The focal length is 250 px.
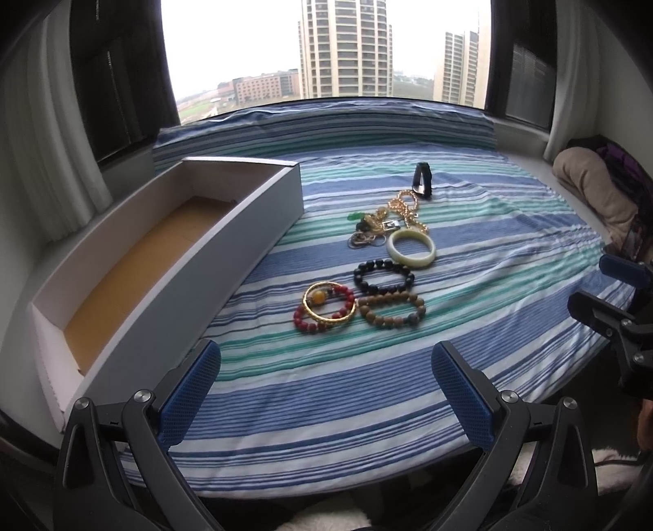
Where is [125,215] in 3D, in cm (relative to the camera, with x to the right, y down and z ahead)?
(-40.2, -11.1, 38.4)

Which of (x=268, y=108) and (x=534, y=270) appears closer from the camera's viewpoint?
(x=534, y=270)

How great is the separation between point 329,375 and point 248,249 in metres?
0.20

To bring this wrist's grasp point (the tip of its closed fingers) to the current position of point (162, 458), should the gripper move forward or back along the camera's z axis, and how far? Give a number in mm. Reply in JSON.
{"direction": "back", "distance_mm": 91}

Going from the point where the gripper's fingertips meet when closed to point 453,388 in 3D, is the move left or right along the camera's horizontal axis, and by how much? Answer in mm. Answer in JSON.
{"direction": "right", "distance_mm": 53}

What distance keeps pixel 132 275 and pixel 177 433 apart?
436 millimetres

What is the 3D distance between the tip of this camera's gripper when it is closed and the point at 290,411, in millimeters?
148

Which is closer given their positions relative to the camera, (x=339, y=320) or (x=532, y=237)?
(x=339, y=320)

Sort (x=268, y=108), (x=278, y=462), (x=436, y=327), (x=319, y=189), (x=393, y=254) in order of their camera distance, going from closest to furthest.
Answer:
1. (x=278, y=462)
2. (x=436, y=327)
3. (x=393, y=254)
4. (x=319, y=189)
5. (x=268, y=108)

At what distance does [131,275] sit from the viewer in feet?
1.21

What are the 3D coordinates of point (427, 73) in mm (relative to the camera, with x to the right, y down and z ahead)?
(411, -782, 705)

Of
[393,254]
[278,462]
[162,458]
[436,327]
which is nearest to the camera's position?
[162,458]

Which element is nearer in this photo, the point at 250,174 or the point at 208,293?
the point at 208,293

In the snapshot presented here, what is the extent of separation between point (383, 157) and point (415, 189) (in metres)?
0.20

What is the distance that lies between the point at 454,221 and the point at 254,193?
1.176 feet

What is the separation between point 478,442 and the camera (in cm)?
6.1

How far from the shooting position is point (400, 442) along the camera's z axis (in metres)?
0.20

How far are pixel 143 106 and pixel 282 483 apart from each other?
42.57 inches

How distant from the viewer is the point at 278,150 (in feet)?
2.19

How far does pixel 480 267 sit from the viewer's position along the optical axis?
34.6cm

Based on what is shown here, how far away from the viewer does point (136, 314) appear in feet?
0.64

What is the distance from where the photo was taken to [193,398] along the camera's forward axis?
0.08 meters

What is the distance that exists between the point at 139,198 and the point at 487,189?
0.81m

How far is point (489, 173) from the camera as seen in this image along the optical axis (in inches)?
23.23

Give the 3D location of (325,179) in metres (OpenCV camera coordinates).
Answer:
(0.005, -0.210, 0.552)

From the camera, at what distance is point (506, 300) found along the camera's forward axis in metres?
0.30

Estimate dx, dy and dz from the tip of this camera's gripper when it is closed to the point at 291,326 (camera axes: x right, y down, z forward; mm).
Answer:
(-39, 32, 170)
